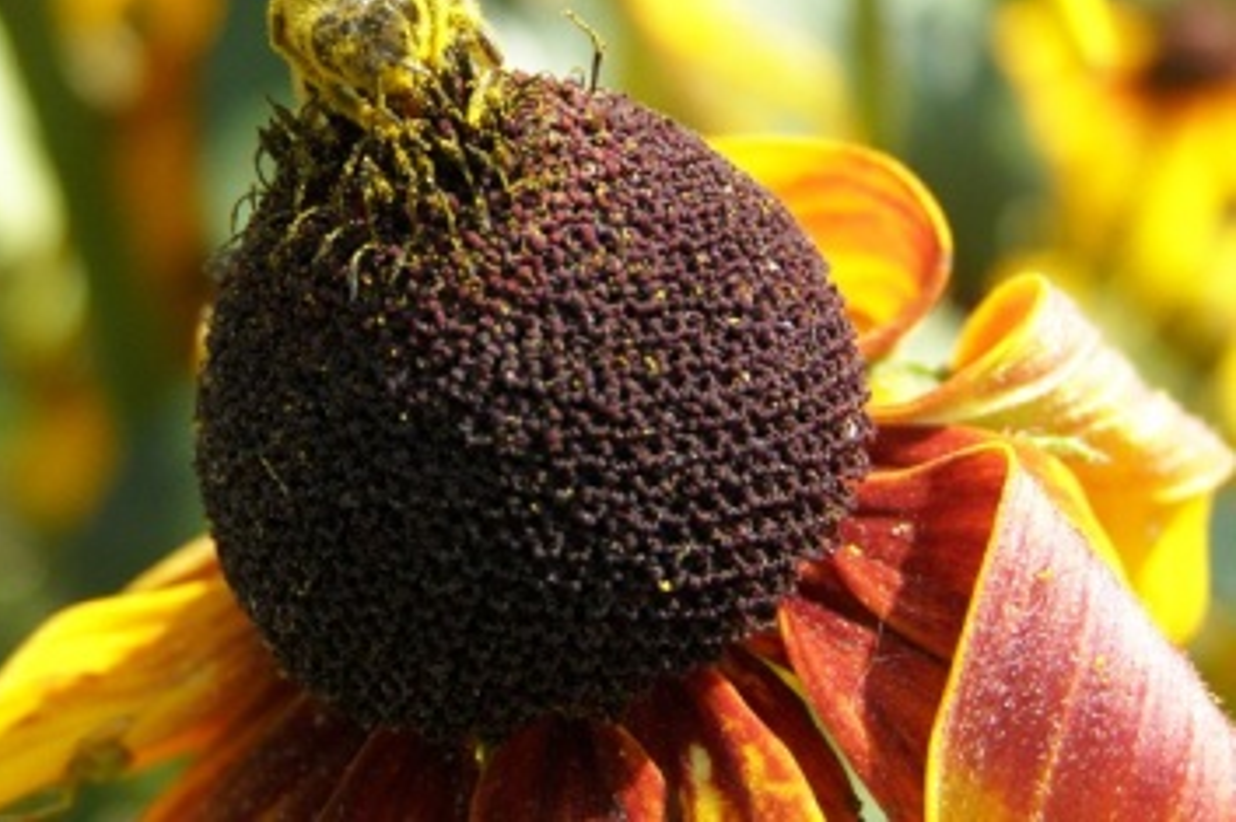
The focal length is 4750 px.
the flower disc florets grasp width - 0.02 m.
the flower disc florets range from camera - 0.17 m.
